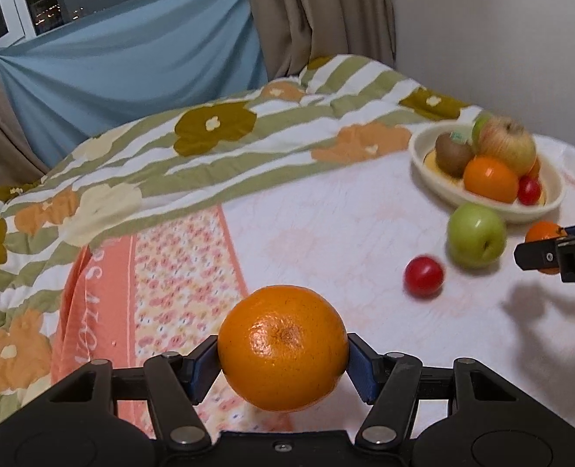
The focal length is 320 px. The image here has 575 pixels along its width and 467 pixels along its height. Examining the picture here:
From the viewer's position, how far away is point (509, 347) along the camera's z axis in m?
0.191

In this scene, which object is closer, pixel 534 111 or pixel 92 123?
pixel 534 111

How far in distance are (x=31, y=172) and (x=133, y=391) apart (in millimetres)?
1523

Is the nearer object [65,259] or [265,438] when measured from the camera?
[265,438]

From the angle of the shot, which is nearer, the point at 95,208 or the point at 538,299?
the point at 538,299

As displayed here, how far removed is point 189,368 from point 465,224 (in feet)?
0.748

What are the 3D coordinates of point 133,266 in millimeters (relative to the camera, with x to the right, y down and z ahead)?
(-164, 32, 319)

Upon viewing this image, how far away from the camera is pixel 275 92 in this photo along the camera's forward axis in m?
1.120

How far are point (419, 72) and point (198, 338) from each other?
4.903 ft

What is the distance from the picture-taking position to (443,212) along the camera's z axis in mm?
308

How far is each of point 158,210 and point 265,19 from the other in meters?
0.933

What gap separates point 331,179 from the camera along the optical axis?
1.236ft

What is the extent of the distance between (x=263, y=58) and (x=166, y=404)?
62.30 inches

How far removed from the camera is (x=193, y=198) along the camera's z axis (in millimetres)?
731

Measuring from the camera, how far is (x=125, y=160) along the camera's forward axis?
0.921 meters

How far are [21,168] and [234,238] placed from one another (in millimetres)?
1371

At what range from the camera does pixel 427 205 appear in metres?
0.319

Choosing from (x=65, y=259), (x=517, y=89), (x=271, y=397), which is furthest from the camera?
(x=517, y=89)

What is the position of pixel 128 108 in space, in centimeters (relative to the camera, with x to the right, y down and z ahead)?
(-71.4, -58.6, 127.6)

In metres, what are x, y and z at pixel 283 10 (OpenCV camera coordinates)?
(-0.014, -0.893, 1.069)

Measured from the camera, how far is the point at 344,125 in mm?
854

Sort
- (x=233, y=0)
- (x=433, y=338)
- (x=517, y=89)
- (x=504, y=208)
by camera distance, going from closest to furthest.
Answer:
(x=433, y=338) → (x=504, y=208) → (x=517, y=89) → (x=233, y=0)

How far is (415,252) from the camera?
276 mm
